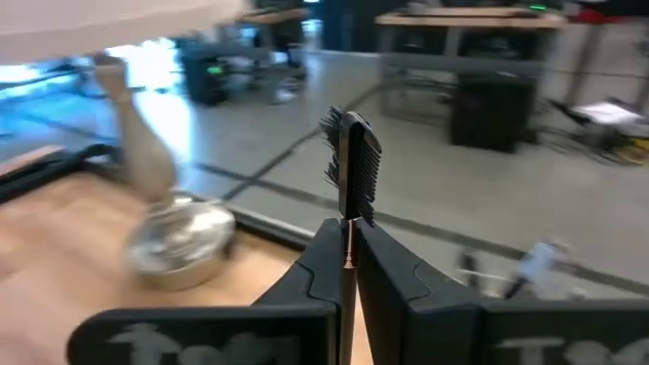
Seen from the camera, the thin dark-handled makeup brush at (350,173) lies at a depth of 0.10 metres.
Between the spot at pixel (505,21) and the spot at pixel (549,90), the one that lies farther from the camera is the spot at pixel (549,90).
In the real scene, the thin dark-handled makeup brush at (350,173) and the spot at pixel (505,21) are separated by 2.62 metres, point to point.
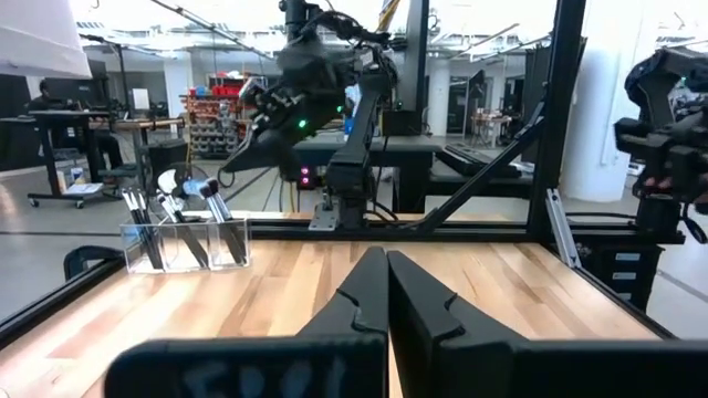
Seen from the camera, the spot at pixel (107,150) lies at a depth of 3.75 metres.
Between the spot at pixel (51,240) and the spot at pixel (166,101), the one that lies farther from the camera is the spot at pixel (166,101).
In the real scene, the spot at pixel (166,101) and the spot at pixel (107,150) are separated by 1.12 metres, point to point.
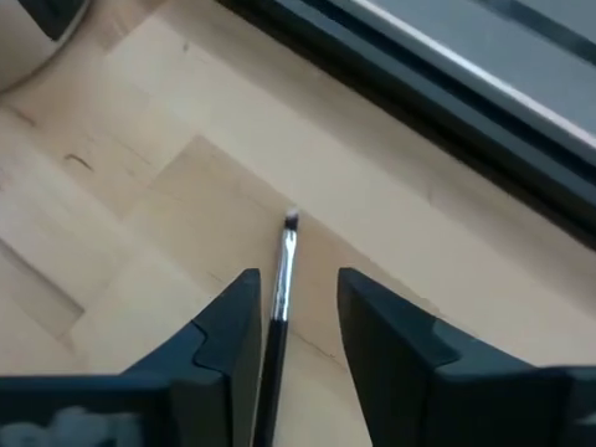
Seen from the camera, the thin brush at (278,311) lies at a depth of 0.14 metres.
Between the spot at pixel (226,322) and the spot at pixel (284,268), the one that lies farther from the camera is the spot at pixel (284,268).
In the real scene, the spot at pixel (381,365) and the spot at pixel (284,268) are separated by 0.07 metres, point to point.
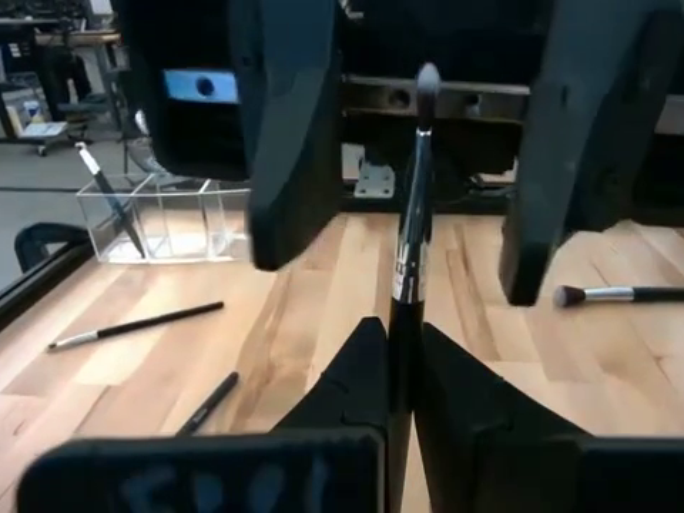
Seen from the camera, the held brush at (408,244) lies at a depth of 0.09 metres.
Between the spot at pixel (517,382) and the stubby brush at (630,297), the one that lies farther from the camera is the stubby brush at (630,297).
In the real scene, the held brush at (408,244) and the stubby brush at (630,297) are separated by 0.40 metres, point to point.
